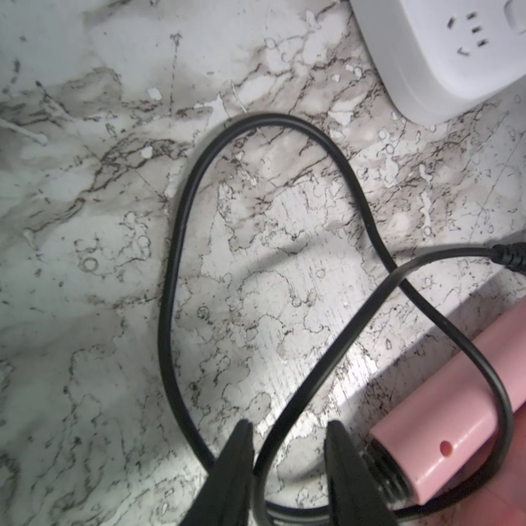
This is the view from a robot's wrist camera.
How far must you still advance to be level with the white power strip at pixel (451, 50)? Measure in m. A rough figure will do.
About 0.10 metres, forward only.

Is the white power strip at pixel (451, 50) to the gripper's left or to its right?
Looks like right.

